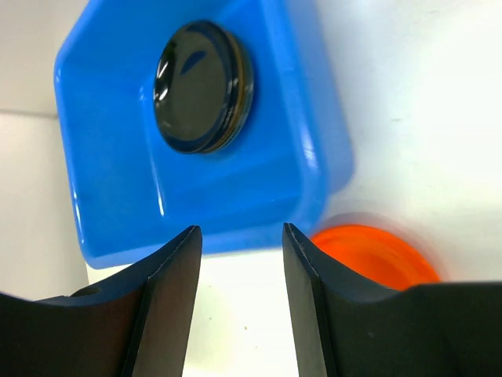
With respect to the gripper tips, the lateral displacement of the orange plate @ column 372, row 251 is 4.4 in to the right.
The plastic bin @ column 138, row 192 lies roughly 14.8 in from the fingertips.
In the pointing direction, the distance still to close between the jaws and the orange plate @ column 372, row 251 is 2.1 in.
